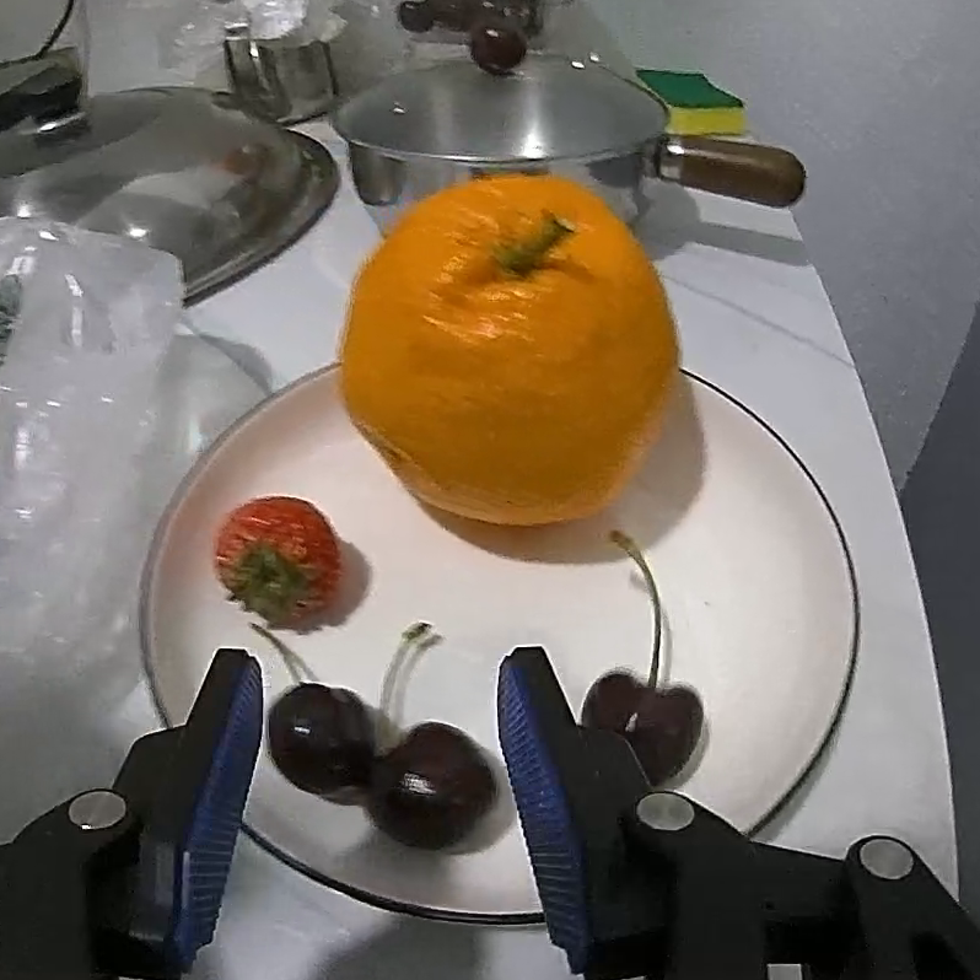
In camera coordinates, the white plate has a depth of 195 mm.
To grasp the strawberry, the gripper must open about 32 mm.
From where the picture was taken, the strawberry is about 189 mm away.
